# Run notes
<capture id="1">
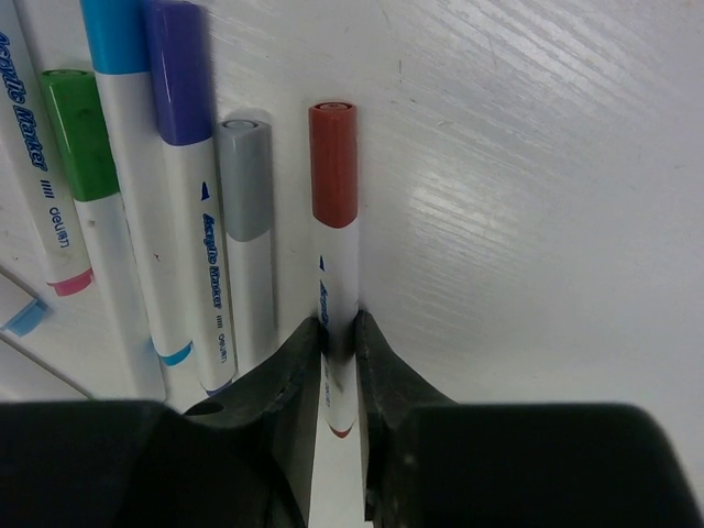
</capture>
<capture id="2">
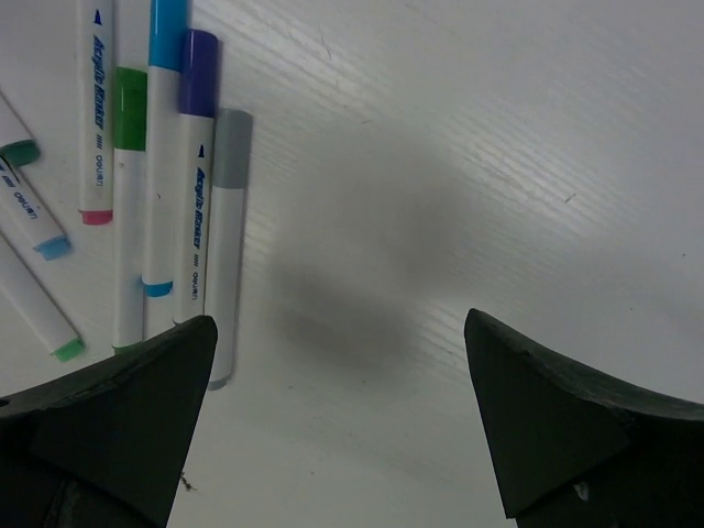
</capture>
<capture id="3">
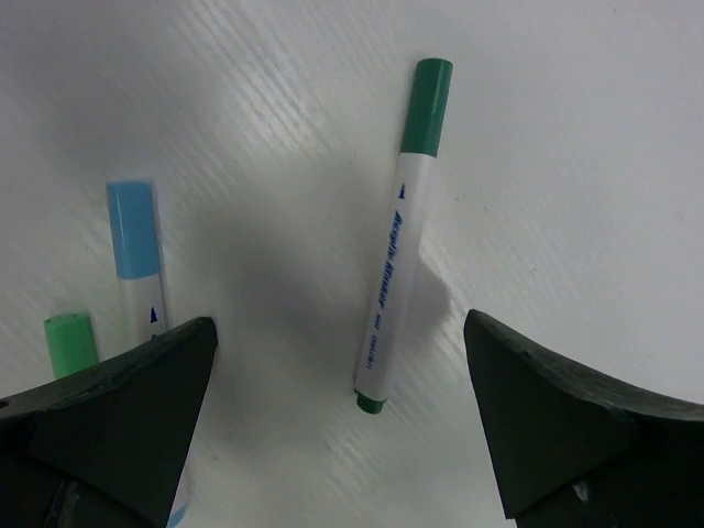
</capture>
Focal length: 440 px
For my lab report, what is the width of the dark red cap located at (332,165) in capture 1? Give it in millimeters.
Width-wise, the dark red cap located at (332,165) in capture 1 comes in at 11 mm.
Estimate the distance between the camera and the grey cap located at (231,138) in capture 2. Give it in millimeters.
The grey cap located at (231,138) in capture 2 is at a depth of 176 mm.
